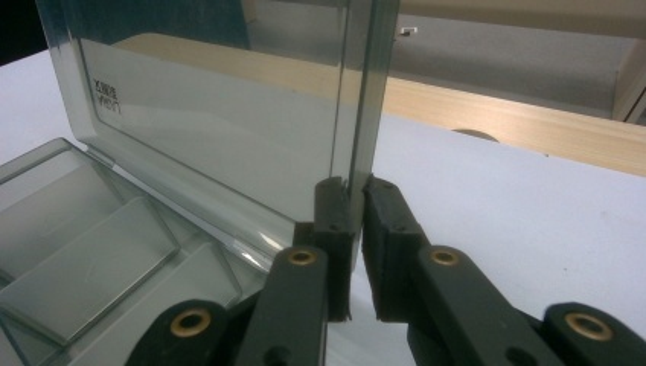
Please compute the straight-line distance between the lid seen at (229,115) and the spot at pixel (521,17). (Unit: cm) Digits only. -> 148.5
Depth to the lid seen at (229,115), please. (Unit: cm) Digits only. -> 11.2
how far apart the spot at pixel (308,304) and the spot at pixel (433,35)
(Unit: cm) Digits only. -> 234.0
